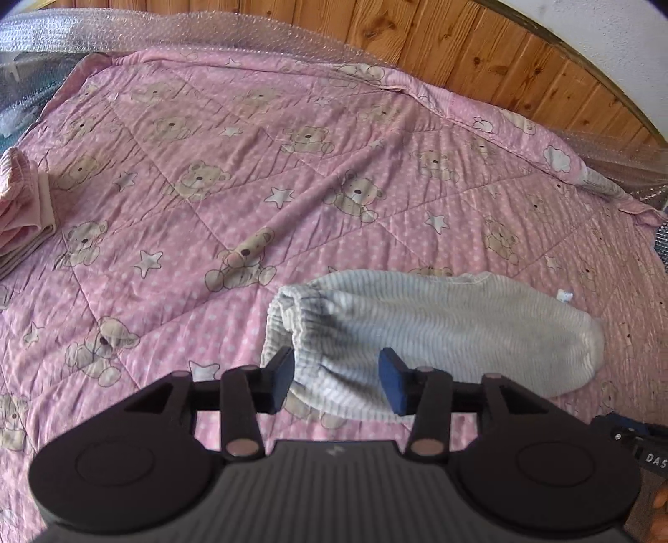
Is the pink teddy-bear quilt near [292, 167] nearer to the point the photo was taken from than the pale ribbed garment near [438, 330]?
no

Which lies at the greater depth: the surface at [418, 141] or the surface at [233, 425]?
The surface at [418, 141] is deeper.

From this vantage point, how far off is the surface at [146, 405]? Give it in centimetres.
It's 7.3 cm away.

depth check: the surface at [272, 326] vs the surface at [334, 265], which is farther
The surface at [334, 265] is further away.

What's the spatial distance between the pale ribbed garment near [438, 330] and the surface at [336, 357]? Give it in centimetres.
~8.8 cm

